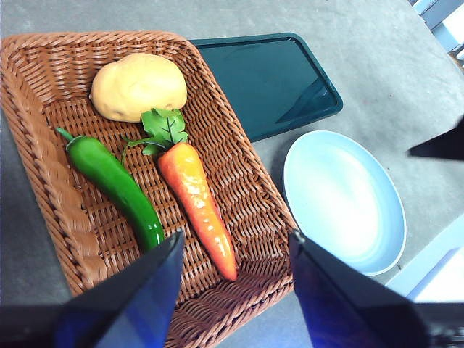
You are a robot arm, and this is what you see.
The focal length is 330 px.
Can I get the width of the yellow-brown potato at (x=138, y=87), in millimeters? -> Around 55 millimeters across.
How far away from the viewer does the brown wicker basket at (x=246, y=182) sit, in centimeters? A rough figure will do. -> Around 34 centimeters.
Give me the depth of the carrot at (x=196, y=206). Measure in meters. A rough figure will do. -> It's 0.31 meters away.
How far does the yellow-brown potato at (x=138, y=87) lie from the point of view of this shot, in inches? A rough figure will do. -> Close to 12 inches.
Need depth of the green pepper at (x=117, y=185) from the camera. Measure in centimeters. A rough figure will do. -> Depth: 28 centimeters.
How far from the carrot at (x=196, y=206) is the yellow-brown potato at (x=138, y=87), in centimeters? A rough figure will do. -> Estimated: 12 centimeters.
